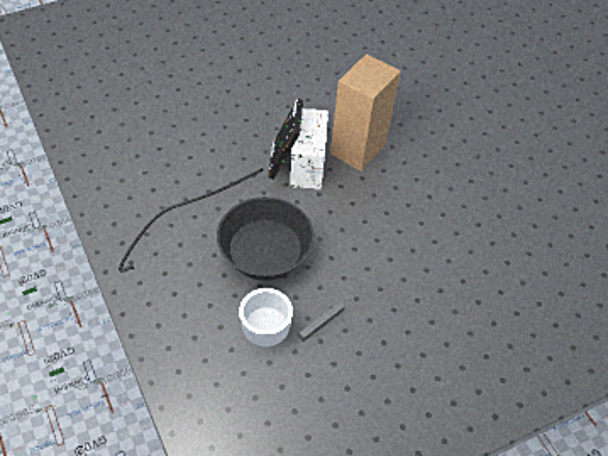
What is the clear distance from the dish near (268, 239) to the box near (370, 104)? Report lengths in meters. 0.133 metres
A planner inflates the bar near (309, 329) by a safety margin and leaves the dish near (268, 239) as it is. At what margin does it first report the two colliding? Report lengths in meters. 0.069 metres
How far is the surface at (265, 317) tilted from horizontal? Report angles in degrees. 2 deg
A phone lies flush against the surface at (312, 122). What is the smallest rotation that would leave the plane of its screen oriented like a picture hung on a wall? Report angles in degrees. 90 deg
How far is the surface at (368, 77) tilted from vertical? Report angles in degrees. 90 deg
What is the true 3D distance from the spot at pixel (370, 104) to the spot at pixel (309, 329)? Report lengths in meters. 0.305 metres
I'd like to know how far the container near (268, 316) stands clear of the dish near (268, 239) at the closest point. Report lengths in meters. 0.019 metres
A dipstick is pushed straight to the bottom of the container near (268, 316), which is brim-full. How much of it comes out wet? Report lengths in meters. 0.035 metres
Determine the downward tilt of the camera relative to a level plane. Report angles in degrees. 53 deg
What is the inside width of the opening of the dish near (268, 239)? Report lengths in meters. 0.120 metres
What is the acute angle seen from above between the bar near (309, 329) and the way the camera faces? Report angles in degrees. 45 deg
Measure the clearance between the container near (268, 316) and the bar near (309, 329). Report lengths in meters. 0.013 metres
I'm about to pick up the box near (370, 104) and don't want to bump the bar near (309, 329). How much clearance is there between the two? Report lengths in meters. 0.232 metres
